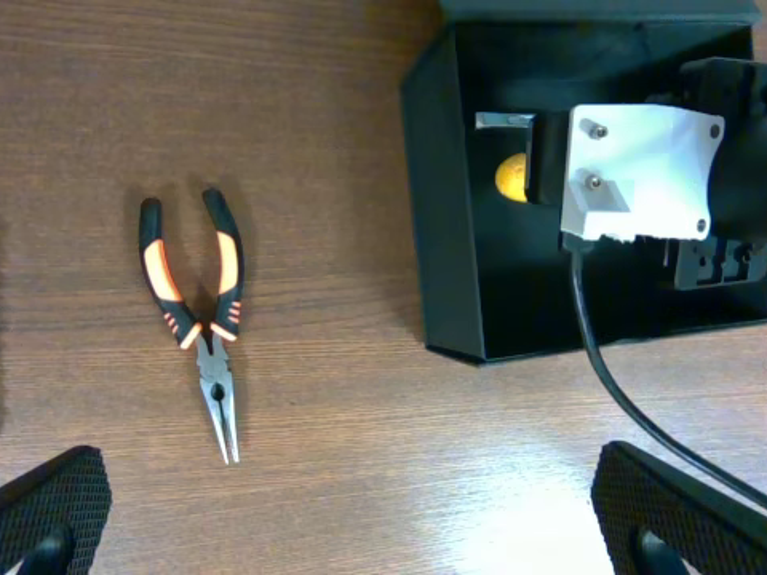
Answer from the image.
### Compute the distance along the gripper's forward axis from the finger tips to the orange-handled pliers. A rough figure will do.
Approximately 19cm

### How far should the hand move laterally to line up with the orange-handled pliers? A rough figure will do.
Left: 8cm

